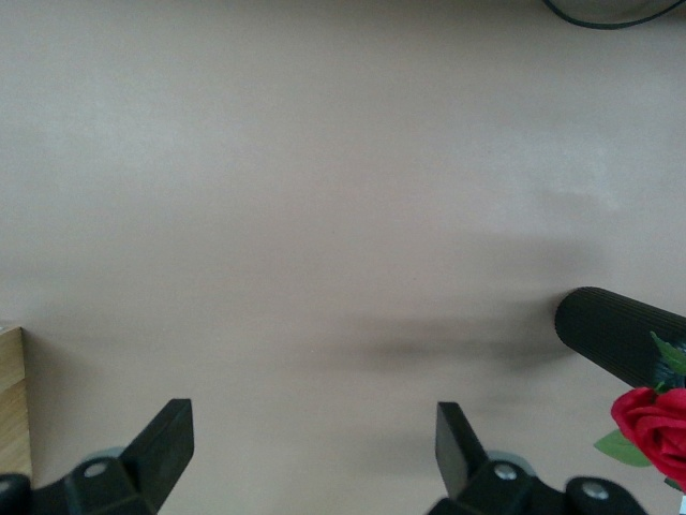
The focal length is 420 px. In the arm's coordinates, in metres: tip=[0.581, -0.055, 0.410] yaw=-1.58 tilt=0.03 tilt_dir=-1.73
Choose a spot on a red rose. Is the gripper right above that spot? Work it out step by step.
Red rose: at (651, 418)
Spot straight below the gripper: (325, 266)
Gap right in the picture ~ 0.198 m
Gap up in the picture ~ -0.050 m
Picture right, in the arm's axes = (cos(yaw), sin(yaw)) = (cos(-1.58), sin(-1.58)) = (-0.009, -1.000)
Picture up, in the arm's axes = (-sin(yaw), cos(yaw)) = (1.000, -0.009)
Move = gap right * picture right + gap up * picture up = 0.198 * (-0.009, -1.000) + (-0.050) * (1.000, -0.009) = (-0.052, -0.198) m
New position = tip + move = (0.581, -0.055) + (-0.052, -0.198) = (0.529, -0.253) m
Length of the move = sqrt((-0.052)**2 + (-0.198)**2) = 0.205 m
Lined up (within 0.02 m)? 0.205 >= 0.02, so no
